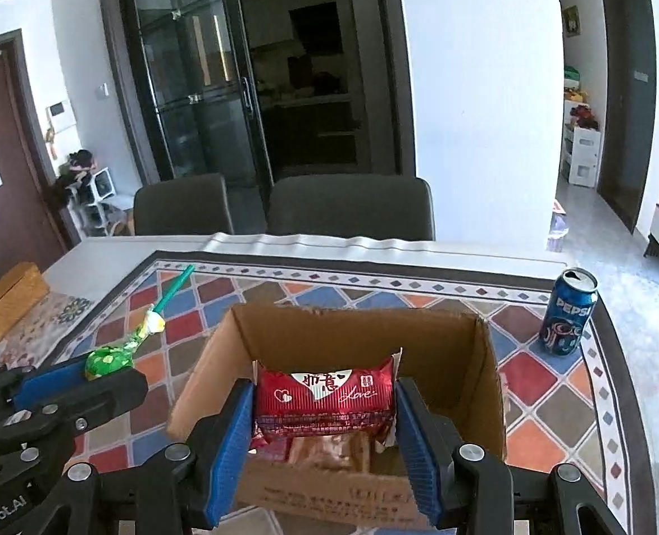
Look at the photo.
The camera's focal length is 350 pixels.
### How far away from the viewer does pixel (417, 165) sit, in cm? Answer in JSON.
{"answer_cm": 132.2}

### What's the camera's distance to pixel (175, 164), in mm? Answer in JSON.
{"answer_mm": 1860}

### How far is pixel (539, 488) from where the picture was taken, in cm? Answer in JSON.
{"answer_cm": 5.9}

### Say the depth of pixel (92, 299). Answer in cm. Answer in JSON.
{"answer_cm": 66.1}

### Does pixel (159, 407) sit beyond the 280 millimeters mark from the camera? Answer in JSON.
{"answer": true}

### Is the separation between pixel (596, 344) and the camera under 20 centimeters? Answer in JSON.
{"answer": false}

